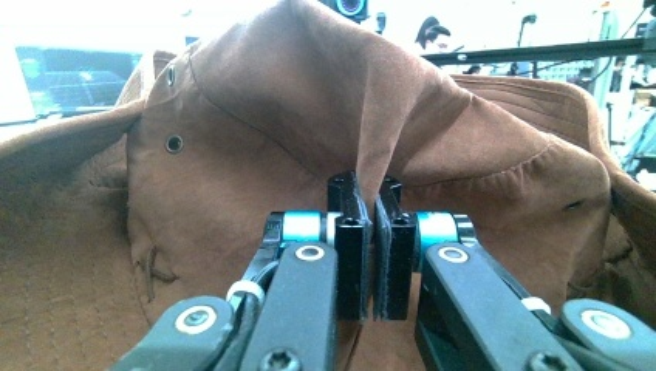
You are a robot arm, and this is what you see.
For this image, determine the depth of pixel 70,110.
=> 1532mm
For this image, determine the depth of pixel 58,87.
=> 1486mm
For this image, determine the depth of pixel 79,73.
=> 1540mm
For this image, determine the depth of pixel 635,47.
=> 836mm
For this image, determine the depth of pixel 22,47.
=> 1370mm
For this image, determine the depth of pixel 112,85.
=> 1650mm
